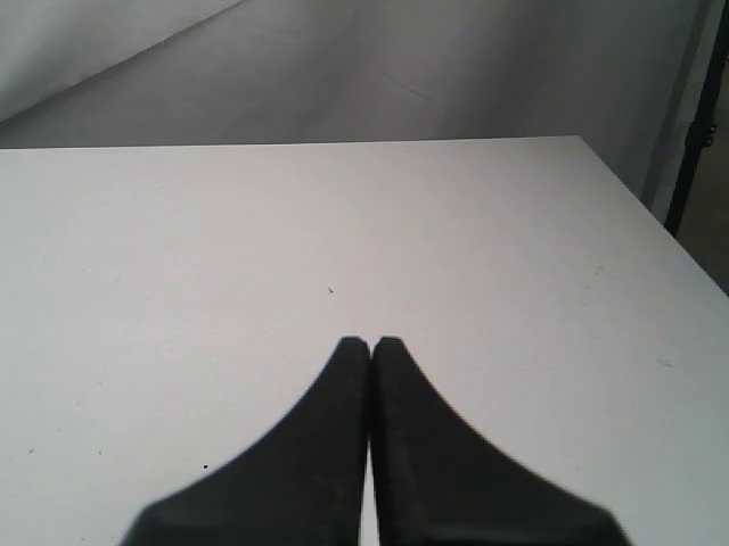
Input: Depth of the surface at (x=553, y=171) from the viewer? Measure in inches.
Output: 23.7 inches
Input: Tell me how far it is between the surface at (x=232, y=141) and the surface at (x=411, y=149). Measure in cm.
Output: 29.7 centimetres
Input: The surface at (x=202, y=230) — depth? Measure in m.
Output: 0.504 metres
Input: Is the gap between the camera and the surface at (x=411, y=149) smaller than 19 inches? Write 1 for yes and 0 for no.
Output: 0
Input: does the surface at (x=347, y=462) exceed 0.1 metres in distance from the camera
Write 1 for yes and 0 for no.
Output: 0
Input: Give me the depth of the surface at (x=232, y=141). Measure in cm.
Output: 81.2 centimetres
